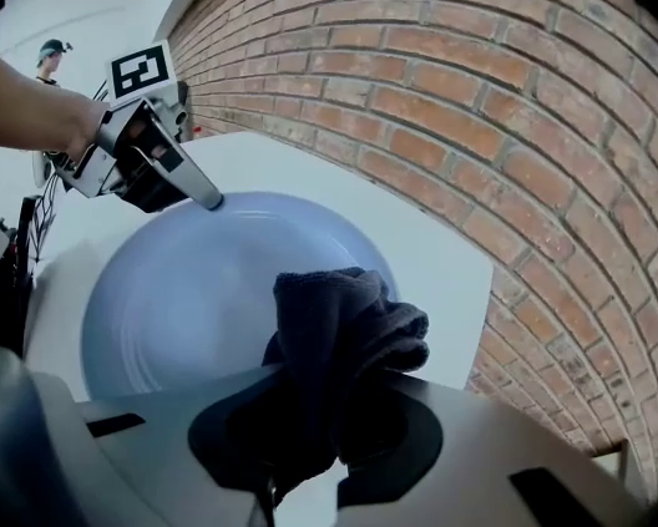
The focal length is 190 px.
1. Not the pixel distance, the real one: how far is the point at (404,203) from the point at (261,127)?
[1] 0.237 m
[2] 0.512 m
2
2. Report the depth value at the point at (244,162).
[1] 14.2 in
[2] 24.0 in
1
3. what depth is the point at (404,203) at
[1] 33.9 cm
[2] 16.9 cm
1
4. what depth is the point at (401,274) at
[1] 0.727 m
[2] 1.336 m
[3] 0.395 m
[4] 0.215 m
4
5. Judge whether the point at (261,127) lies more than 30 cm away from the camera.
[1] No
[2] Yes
2
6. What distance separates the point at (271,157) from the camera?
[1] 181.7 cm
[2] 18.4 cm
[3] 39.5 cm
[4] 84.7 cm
3
